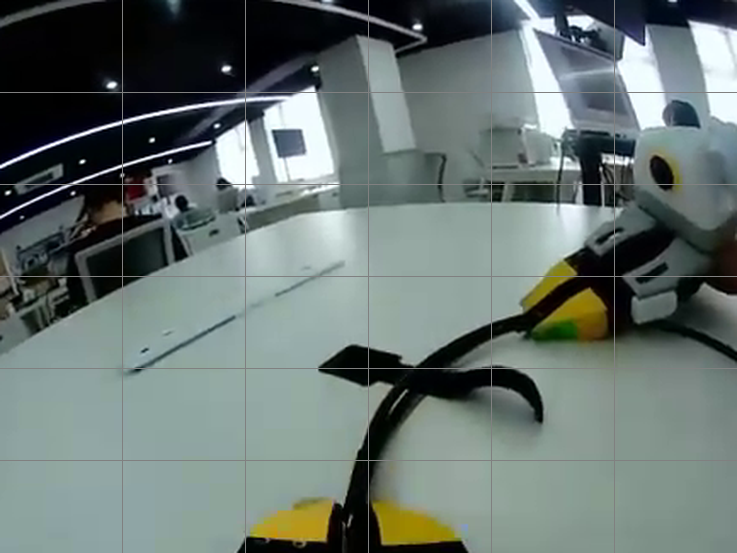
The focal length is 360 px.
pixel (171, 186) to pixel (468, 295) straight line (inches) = 236.3
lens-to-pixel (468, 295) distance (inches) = 11.7
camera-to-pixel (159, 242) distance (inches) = 51.0
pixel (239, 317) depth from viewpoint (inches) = 13.6
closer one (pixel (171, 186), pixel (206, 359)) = pixel (206, 359)
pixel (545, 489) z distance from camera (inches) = 4.2
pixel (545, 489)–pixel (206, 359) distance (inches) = 10.0
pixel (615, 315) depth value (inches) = 7.3
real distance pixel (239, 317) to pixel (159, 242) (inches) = 47.6
